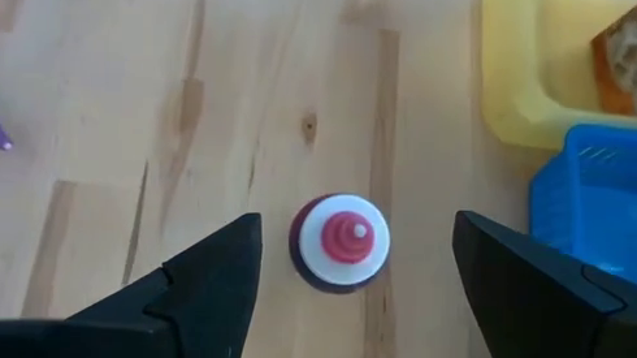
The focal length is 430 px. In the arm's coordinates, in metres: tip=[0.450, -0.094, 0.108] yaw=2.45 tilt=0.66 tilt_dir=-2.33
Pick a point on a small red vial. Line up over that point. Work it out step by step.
Small red vial: at (342, 241)
Spot straight below the gripper: (363, 242)
Error right in the picture ≈ -0.006 m
Error up in the picture ≈ 0.001 m
Picture right, in the arm's axes = (cos(yaw), sin(yaw)) = (cos(2.45), sin(2.45)) = (-0.770, 0.638)
Picture up, in the arm's axes = (-sin(yaw), cos(yaw)) = (-0.638, -0.770)
Move = error right * picture right + error up * picture up = -0.006 * (-0.770, 0.638) + 0.001 * (-0.638, -0.770) = (0.004, -0.005) m
Goal = tip + move = (0.450, -0.094) + (0.004, -0.005) = (0.454, -0.099) m
Distance to move = sqrt(0.004^2 + (-0.005)^2) = 0.006 m
Lined up before moving (within 0.02 m)? 0.006 < 0.02, so yes
